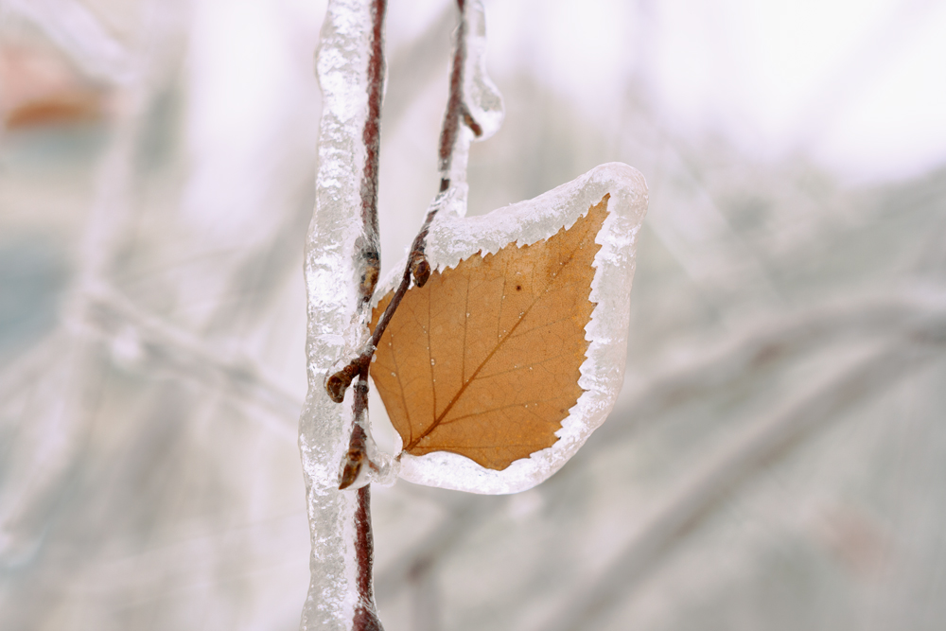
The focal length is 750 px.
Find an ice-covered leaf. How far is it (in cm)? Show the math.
Position in the image: (514, 334)
Edge pixels: (426, 482), (616, 164)
Span in the image = sqrt((616 - 426)**2 + (482 - 164)**2) = 370 px
True span ~ 5.5 cm
Distance = focal length * true span / span in the image = 750 * 5.5 / 370 = 11.1 cm
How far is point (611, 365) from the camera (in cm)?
11.0
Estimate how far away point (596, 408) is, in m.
0.111
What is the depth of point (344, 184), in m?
0.110
